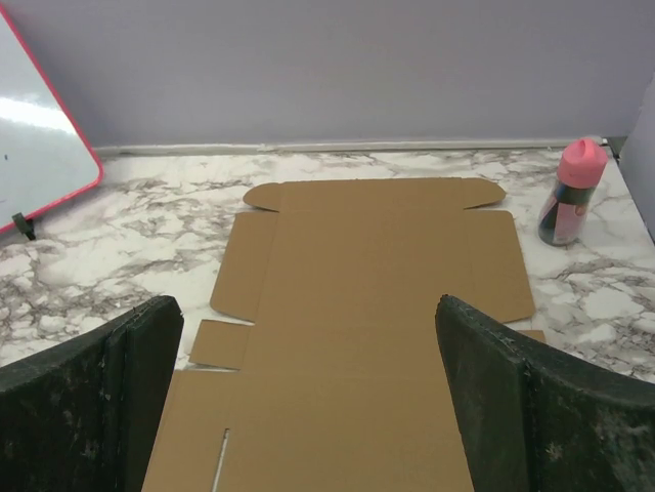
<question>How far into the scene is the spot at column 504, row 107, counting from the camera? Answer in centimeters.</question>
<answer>That's 65.6 cm.</answer>
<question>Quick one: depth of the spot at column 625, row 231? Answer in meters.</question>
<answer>0.542 m, roughly.</answer>
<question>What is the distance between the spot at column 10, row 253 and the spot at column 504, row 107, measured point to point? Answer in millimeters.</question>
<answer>Approximately 756 mm.</answer>
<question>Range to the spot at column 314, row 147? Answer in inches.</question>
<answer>It's 28.7 in away.</answer>
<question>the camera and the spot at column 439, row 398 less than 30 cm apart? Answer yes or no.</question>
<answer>no</answer>
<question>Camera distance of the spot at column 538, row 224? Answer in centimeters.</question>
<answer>54.2 cm, roughly.</answer>
